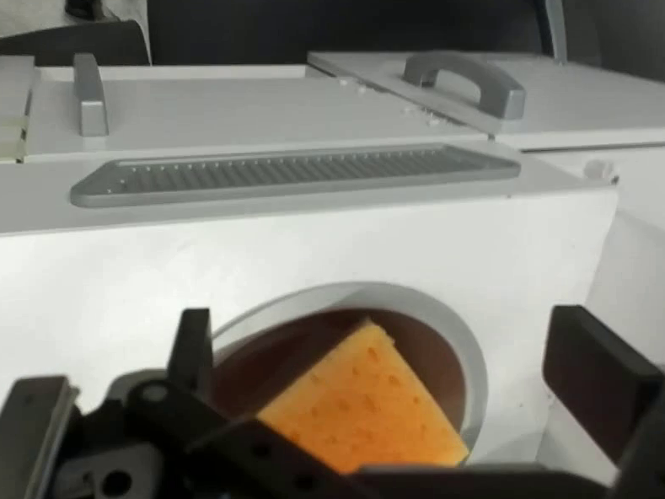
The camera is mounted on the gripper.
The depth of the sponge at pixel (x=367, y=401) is 8.6 inches.
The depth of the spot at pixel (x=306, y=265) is 8.9 inches.
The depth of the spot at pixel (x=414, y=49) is 26.0 inches.
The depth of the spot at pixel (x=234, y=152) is 11.1 inches.
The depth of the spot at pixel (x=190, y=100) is 15.2 inches.
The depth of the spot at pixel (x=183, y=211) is 8.4 inches.
